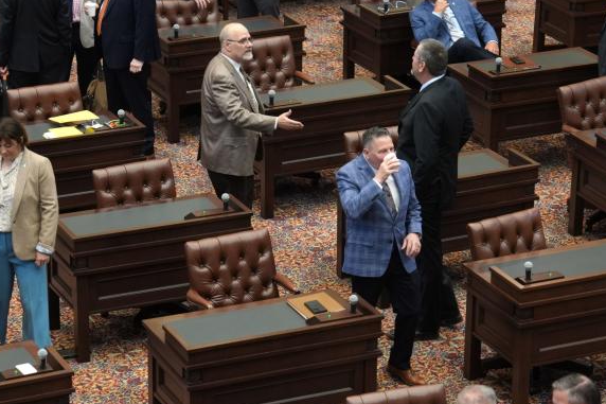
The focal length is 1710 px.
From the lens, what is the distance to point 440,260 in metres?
10.2

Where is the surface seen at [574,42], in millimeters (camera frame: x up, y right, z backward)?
(1349, 2307, -14540)

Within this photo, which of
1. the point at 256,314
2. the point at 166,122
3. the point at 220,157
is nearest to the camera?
the point at 256,314

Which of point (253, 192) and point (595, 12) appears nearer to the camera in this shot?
point (253, 192)

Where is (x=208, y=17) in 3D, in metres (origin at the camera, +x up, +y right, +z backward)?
(1.50, -0.77, -13.92)

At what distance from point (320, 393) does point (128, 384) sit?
4.54 feet

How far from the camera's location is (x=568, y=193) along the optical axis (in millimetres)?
12545

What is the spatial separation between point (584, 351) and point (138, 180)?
2.96 m

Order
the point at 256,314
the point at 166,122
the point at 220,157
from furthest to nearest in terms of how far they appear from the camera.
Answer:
the point at 166,122
the point at 220,157
the point at 256,314

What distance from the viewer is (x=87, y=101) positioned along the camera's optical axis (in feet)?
41.8

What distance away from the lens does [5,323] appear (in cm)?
963

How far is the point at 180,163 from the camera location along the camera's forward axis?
508 inches

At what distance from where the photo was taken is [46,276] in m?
9.46

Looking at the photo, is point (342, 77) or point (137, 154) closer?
point (137, 154)

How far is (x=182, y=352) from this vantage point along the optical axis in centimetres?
869

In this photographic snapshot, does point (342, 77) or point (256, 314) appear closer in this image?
point (256, 314)

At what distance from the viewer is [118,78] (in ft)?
41.1

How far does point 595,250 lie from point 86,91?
16.8ft

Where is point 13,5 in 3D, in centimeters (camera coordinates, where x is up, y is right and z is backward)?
(139, -205, -1216)

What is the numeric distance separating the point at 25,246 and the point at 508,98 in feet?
15.1

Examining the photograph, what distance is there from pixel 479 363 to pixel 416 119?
1.48 metres

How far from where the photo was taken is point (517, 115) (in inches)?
502

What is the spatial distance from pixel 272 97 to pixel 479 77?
1695 mm
